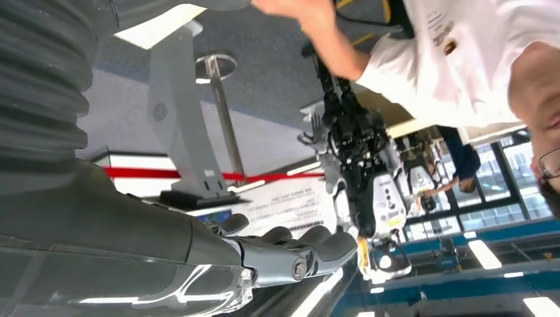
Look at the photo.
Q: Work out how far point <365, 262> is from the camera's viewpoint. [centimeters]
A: 187.6 cm
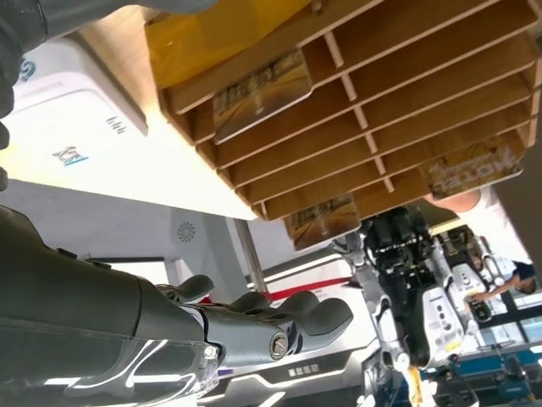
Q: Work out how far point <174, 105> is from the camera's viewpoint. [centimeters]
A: 22.7 cm
